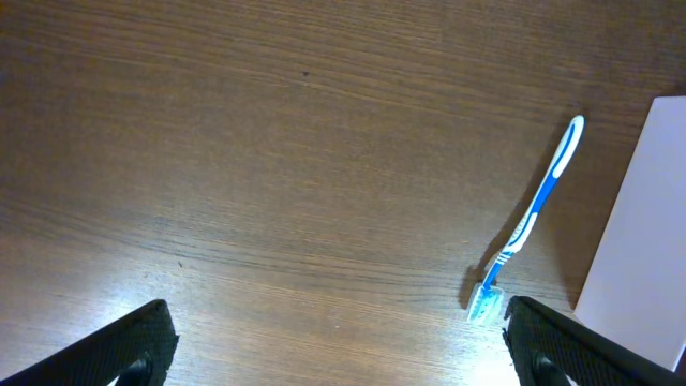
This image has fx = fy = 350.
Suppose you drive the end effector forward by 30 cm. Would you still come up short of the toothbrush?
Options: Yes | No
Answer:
No
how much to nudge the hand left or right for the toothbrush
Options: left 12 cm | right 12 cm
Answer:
right 12 cm
